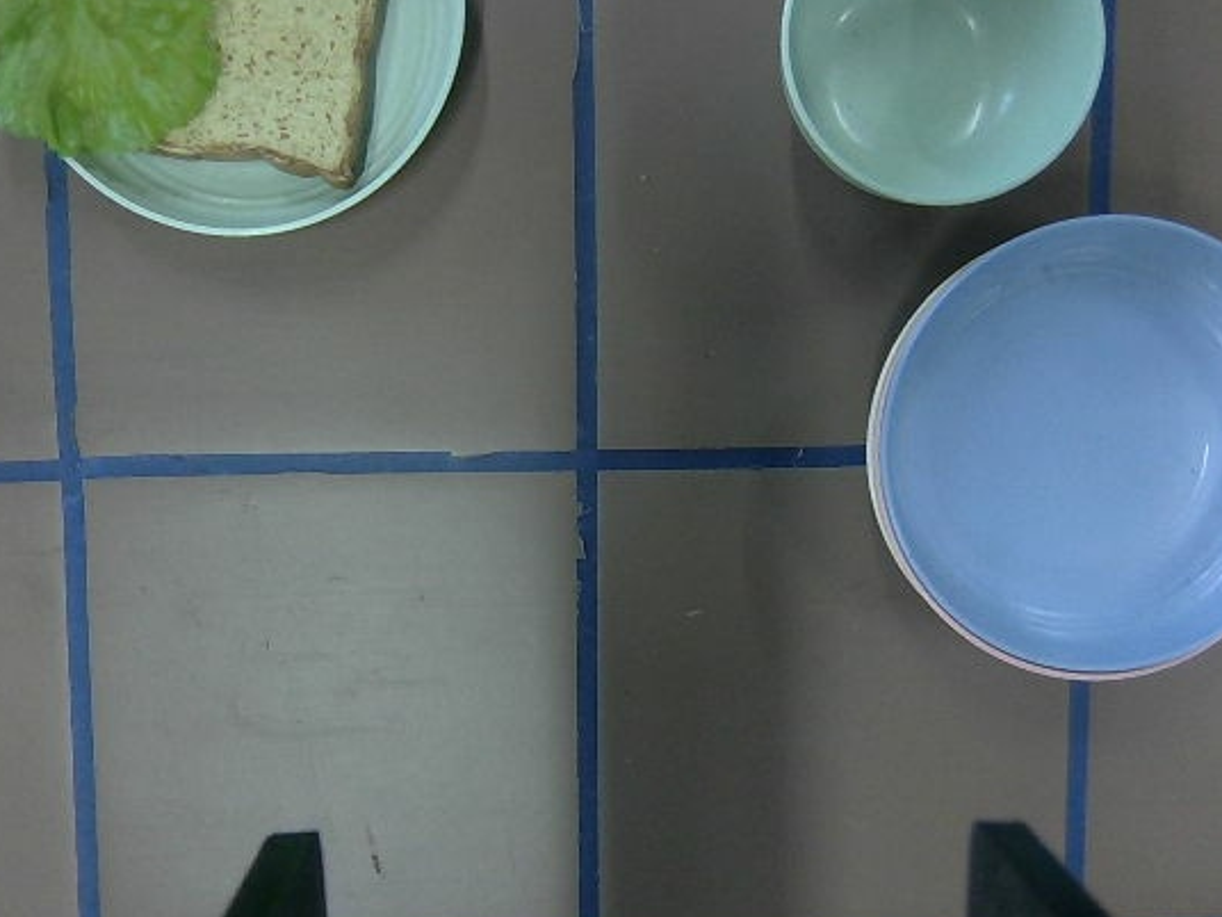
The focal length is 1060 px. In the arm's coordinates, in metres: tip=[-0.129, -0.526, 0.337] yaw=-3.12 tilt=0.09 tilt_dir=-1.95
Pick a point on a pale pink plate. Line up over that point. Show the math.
Pale pink plate: pixel (878, 480)
Spot straight below the gripper: (565, 569)
Offset right in the image ~ 0.141 m
Offset up in the image ~ 0.041 m
Image right, in the arm's axes = (cos(yaw), sin(yaw)) = (cos(-3.12), sin(-3.12)) = (-1.000, -0.022)
Image up, in the arm's axes = (-sin(yaw), cos(yaw)) = (0.022, -1.000)
Move = offset right * image right + offset up * image up = 0.141 * (-1.000, -0.022) + 0.041 * (0.022, -1.000) = (-0.140, -0.044) m
New position = tip + move = (-0.129, -0.526) + (-0.140, -0.044) = (-0.269, -0.570) m
Distance to move = sqrt((-0.140)**2 + (-0.044)**2) = 0.147 m
Lined up already (within 0.02 m)? 0.147 >= 0.02, so no
